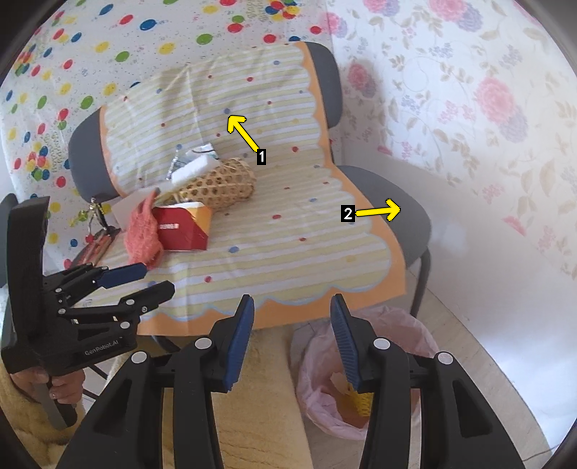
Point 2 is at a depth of 12.9in.
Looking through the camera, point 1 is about 17.3in away.
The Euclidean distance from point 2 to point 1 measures 15.9in.
